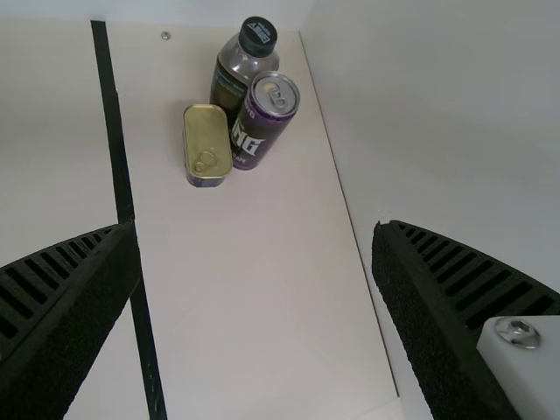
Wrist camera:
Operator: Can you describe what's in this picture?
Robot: Two dark gripper fingers frame a white surface where a dark-capped bottle, a purple drink can and a flat gold-topped tin stand close together, with a dark strip running along the left.
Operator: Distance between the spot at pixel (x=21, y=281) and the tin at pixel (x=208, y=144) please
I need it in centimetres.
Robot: About 36.8 centimetres.
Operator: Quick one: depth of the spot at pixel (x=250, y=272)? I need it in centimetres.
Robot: About 45.5 centimetres.
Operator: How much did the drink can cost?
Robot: Can't tell from the photo.
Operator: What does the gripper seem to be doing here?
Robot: Possibly approaching containers to pick one up.
